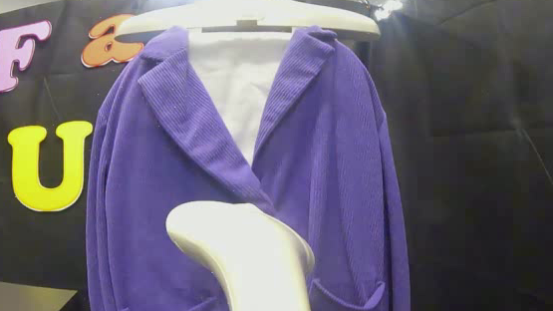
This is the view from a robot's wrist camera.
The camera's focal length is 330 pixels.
direct distance the garment steamer seen at x=259, y=304–point x=62, y=56 ... 1129 millimeters
purple jacket position in the image ... x=194, y=174
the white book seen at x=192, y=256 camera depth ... not in frame
